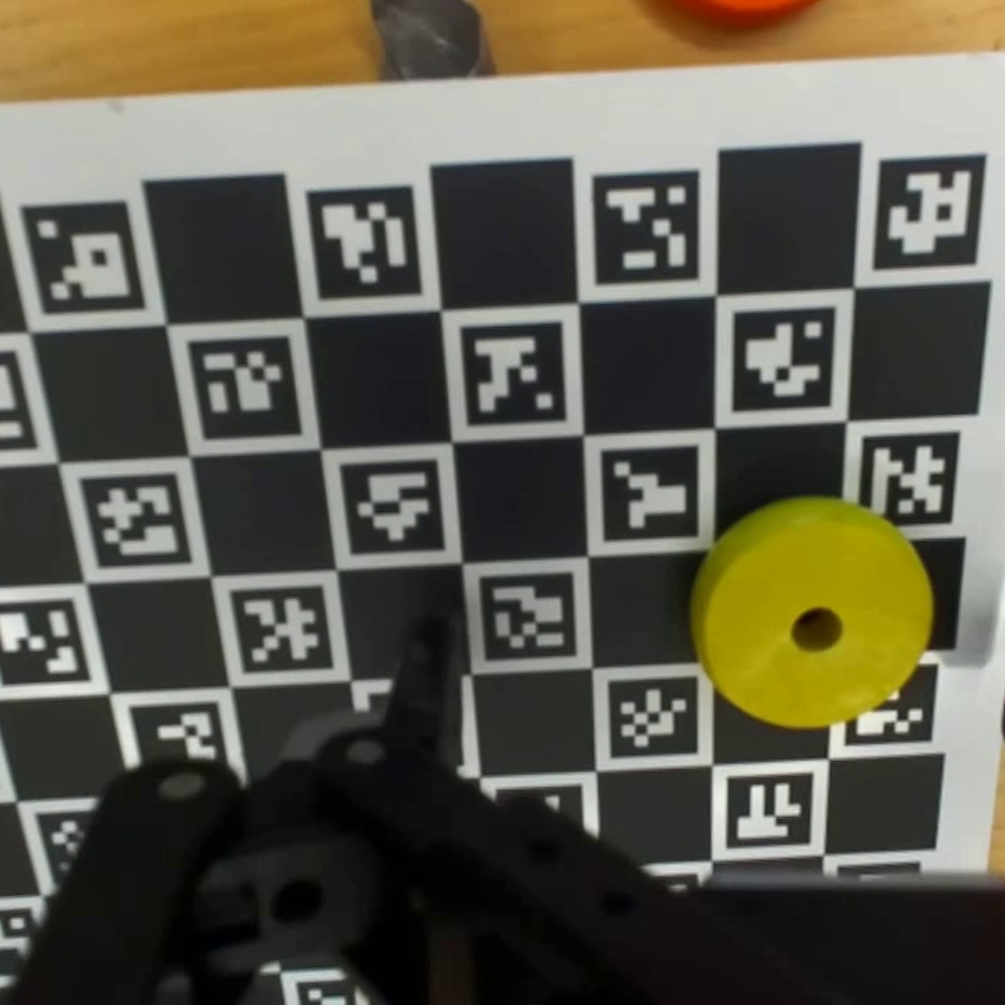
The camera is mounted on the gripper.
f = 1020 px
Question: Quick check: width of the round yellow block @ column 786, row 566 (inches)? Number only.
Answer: 1.4

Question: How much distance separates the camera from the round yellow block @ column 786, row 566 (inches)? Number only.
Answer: 6.0

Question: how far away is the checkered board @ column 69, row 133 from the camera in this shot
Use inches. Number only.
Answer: 5.5

